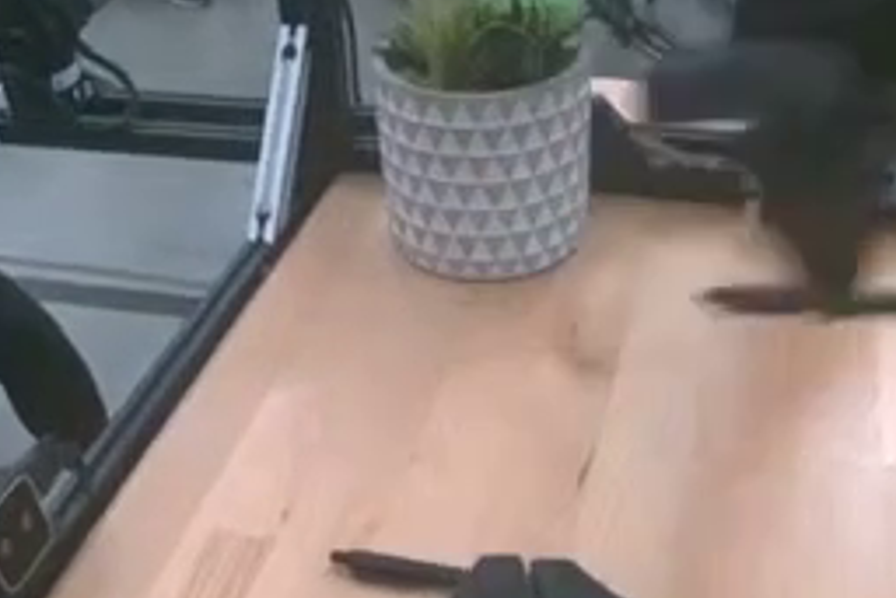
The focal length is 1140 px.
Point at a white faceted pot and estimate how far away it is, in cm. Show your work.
Location: (484, 152)
Edges: (384, 172), (587, 168)
Span in pixels = √((587 − 384)² + (172 − 168)²) = 203 px
True span ≈ 12.4 cm
Distance = focal length × true span / span in pixels = 1140 × 12.4 / 203 = 69.6 cm
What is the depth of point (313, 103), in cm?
79.6
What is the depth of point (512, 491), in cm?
56.7
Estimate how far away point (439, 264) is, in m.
0.72
